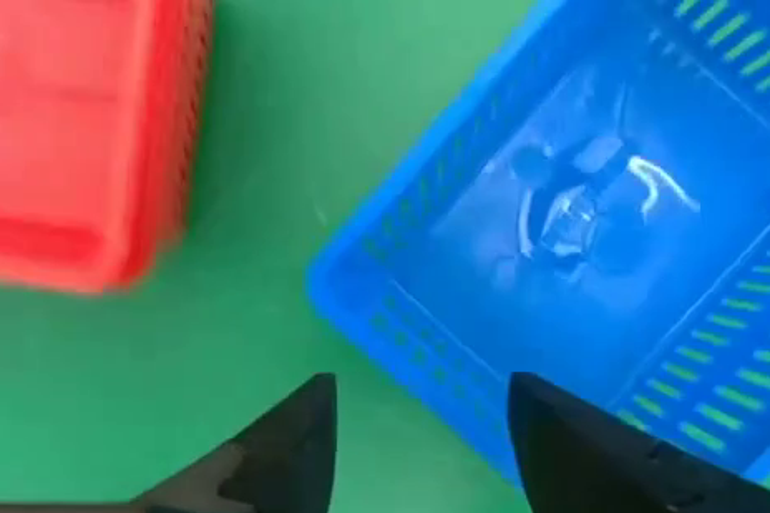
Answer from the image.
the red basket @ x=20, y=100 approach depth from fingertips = 98 millimetres
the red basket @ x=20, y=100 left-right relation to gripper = left
